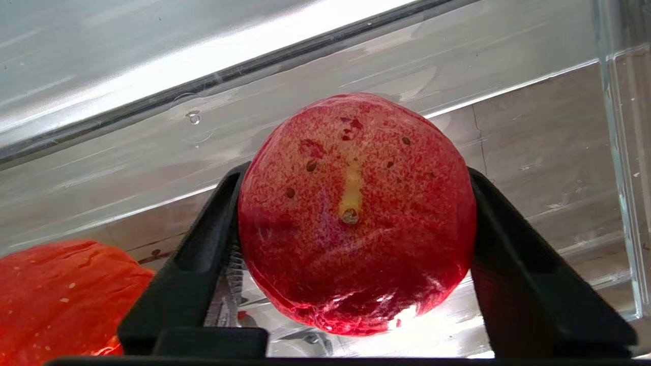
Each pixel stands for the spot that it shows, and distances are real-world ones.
Please give distance of the spot at pixel (194, 121) from the spot at pixel (161, 36).
Answer:
Somewhere around 59 mm.
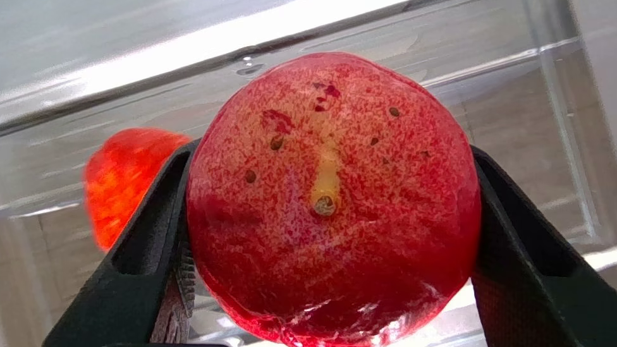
Please give distance of the spot at pixel (109, 206) from the spot at pixel (85, 76).
Answer:
Somewhere around 146 mm.
